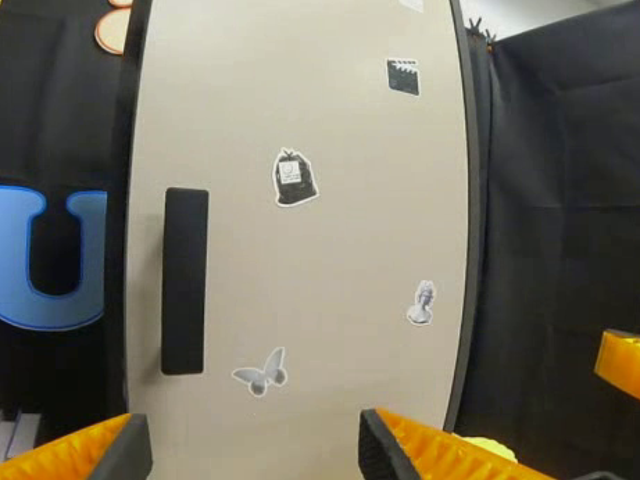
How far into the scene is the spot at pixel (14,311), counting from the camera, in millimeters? 660 mm
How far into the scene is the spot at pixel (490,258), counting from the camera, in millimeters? 1280 mm
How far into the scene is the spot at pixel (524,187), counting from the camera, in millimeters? 1222 mm
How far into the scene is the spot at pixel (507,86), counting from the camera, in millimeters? 1273 mm
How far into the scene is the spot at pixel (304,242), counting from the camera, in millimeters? 387 mm
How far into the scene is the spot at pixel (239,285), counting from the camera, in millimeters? 360 mm
